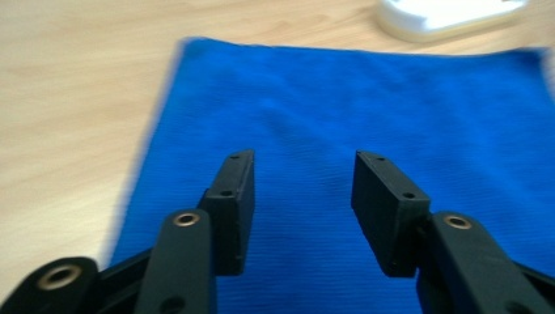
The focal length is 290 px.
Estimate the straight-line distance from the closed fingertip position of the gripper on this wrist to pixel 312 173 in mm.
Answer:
57

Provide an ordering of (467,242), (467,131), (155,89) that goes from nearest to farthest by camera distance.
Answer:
1. (467,242)
2. (467,131)
3. (155,89)

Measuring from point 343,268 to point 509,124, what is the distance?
158 mm

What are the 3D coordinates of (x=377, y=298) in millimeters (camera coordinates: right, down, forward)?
(46, 65, 130)

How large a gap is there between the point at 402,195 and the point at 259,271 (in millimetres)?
89

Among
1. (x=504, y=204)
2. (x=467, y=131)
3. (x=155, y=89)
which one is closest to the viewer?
(x=504, y=204)

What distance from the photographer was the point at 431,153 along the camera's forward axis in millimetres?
177

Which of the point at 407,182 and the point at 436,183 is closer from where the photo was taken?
the point at 407,182

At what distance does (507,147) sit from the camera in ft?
0.594

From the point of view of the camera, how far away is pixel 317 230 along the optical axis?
0.150 metres

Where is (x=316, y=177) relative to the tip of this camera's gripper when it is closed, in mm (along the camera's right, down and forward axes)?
(13, 4, 54)

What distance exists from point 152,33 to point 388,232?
0.286 metres

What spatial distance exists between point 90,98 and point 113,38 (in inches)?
3.33

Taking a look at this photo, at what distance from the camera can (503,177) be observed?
0.545 ft

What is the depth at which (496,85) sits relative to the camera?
219mm

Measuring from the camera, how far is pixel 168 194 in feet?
0.548

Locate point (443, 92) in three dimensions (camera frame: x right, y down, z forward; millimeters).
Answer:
(125, -49, 214)

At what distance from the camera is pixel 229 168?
3.55 inches

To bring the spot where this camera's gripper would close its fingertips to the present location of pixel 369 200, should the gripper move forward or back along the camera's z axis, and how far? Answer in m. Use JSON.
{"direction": "back", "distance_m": 0.024}

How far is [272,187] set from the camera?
165mm

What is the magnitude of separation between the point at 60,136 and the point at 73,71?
7.7 centimetres

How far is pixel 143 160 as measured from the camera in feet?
0.598

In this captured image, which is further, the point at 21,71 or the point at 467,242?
the point at 21,71

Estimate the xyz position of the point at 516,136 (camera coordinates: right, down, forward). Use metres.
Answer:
(0.158, -0.014, 0.186)

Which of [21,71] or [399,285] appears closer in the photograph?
[399,285]

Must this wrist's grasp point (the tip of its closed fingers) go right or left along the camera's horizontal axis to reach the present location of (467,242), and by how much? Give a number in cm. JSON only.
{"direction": "right", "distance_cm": 3.2}

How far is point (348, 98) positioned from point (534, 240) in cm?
13.4
